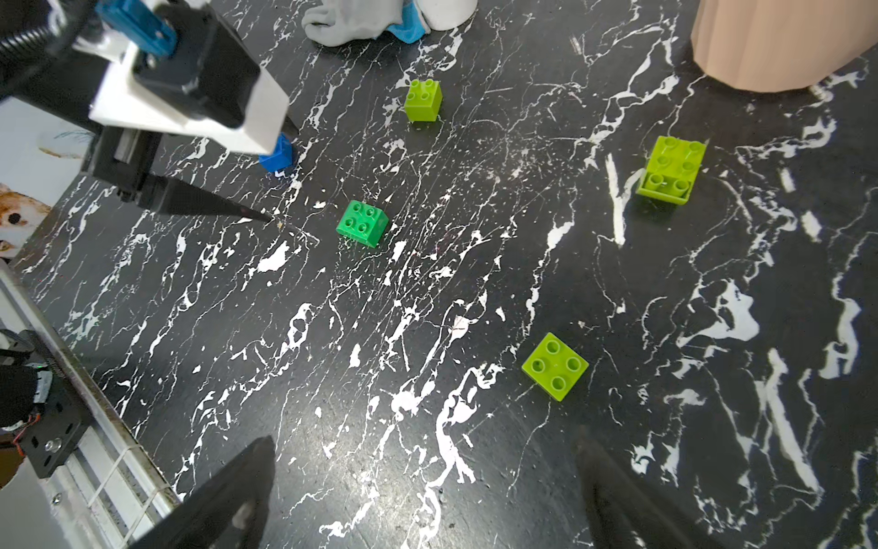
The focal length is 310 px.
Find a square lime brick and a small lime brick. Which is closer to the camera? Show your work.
Square lime brick: at (555, 366), depth ≈ 21.3 cm
Small lime brick: at (422, 100), depth ≈ 31.9 cm
Depths: 21.3 < 31.9
Closer to the camera: square lime brick
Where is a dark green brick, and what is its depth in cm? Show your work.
Pixel: (361, 223)
Edge pixels: (343, 214), (385, 233)
Apparent size = √((385 − 343)² + (233 − 214)²) = 46 px
Actual size ≈ 4.5 cm
Depth = focal length × actual size ÷ apparent size = 310 × 4.5 ÷ 46 = 30.3 cm
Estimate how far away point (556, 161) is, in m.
0.28
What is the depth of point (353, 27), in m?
0.38
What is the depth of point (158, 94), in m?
0.12
